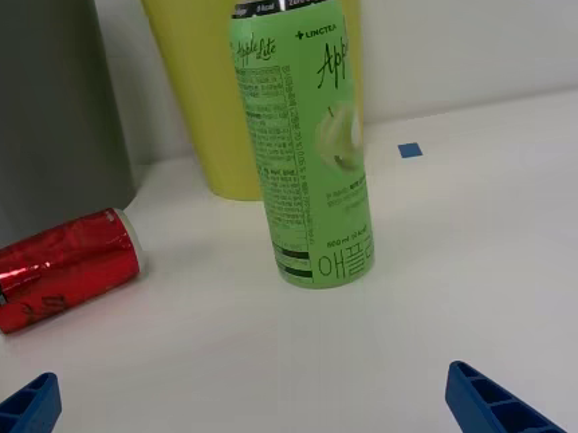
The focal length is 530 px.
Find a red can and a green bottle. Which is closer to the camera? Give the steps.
Red can: pixel (56, 271), depth ≈ 34.3 cm
Green bottle: pixel (305, 130), depth ≈ 27.6 cm
Depths: 27.6 < 34.3
Closer: green bottle
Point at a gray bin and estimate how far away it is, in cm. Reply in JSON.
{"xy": [27, 90], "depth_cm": 41.6}
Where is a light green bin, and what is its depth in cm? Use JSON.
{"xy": [189, 2], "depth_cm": 38.7}
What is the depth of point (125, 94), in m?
0.60
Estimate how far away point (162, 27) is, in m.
0.42
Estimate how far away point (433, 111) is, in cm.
59.3
